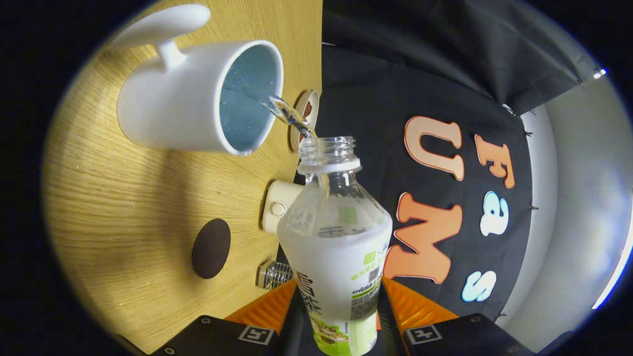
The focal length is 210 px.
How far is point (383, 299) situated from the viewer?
0.322 ft

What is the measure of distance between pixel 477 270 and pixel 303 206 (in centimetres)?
100.8

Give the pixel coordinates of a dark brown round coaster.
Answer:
(211, 248)

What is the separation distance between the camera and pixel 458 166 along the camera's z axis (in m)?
0.726

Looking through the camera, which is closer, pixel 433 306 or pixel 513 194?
pixel 433 306

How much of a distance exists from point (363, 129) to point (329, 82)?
29.7cm

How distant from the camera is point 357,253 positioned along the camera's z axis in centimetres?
7.6

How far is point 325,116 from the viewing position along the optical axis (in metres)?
0.765

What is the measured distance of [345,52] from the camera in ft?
2.685

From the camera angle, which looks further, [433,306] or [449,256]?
[449,256]

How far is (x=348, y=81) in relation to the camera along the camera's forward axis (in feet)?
2.660

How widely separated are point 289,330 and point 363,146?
722mm

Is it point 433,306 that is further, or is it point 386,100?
point 386,100

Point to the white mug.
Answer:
(186, 100)

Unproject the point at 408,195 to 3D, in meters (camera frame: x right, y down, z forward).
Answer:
(0.328, 0.068, 0.681)

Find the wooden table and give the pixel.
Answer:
[117, 210]

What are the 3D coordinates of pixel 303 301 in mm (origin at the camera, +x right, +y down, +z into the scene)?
(-11, 86, 106)

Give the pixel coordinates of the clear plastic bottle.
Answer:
(337, 241)

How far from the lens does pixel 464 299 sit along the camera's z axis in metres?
0.593

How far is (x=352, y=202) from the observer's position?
0.288 feet

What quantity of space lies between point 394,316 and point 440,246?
0.742 meters

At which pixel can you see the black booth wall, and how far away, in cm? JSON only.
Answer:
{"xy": [469, 166], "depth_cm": 73.5}

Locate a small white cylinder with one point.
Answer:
[279, 207]
